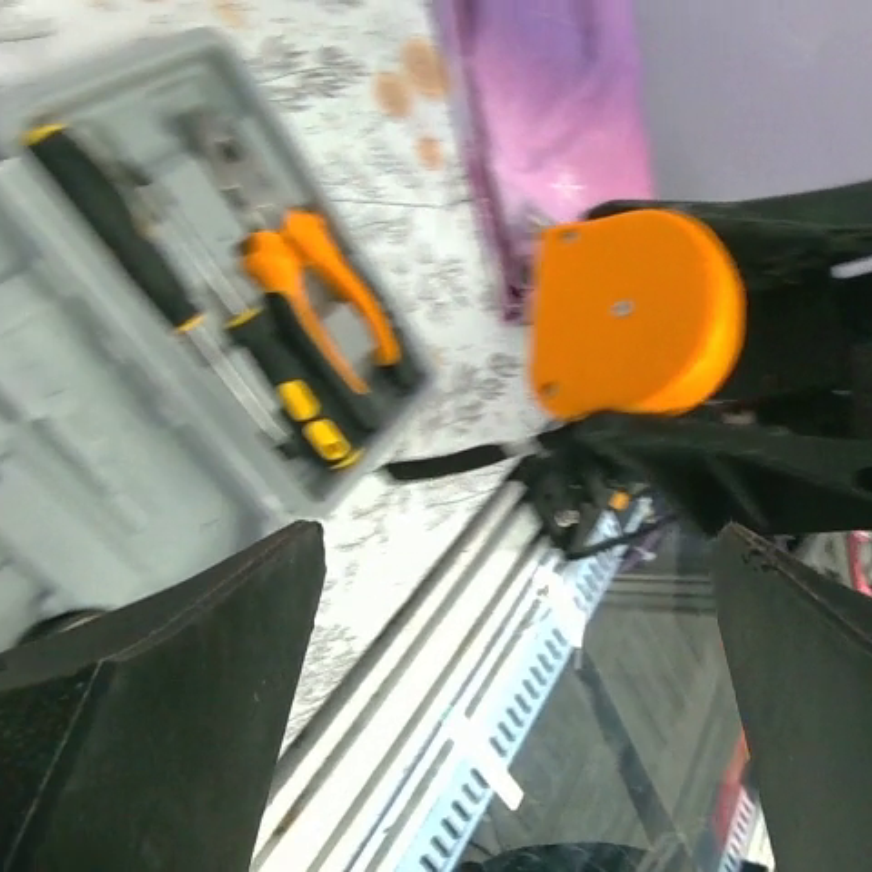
Do we move right or left to line up with the tape measure at (636, 315)? Tell me briefly.
=> It's right for the tape measure at (636, 315).
Tell me the sideways distance I'd have to cover to line up with the black-and-orange screwdriver at (111, 208). In millimetres, please. Tell me briefly.
=> Just about 154 millimeters to the left.
Which way is the orange-and-black pliers at (289, 271), left or right of the gripper jaws? Tell me briefly.
=> Looks like left.
How far forward is the orange-and-black pliers at (289, 271), measured from the fingertips along where the gripper points, in millimetres? Tell me briefly.
=> Still 190 millimeters.
Project the fingertip-to-black-and-orange screwdriver at (111, 208) vector onto the approach axis: how long is it, in millimetres? Tell me briefly.
=> 157 millimeters.
